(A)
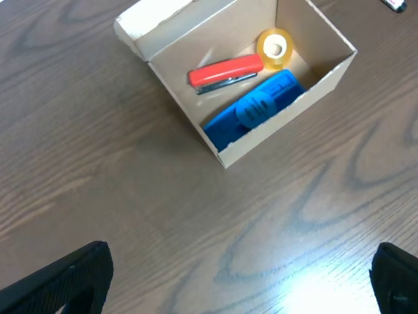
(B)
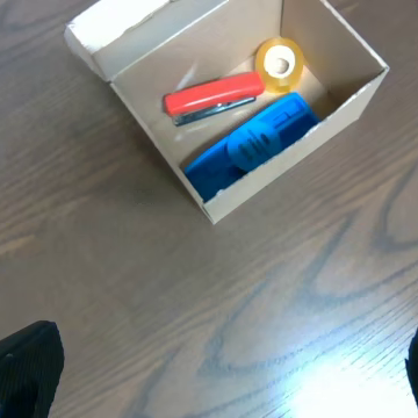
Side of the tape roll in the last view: right.
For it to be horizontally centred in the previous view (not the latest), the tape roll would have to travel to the left.
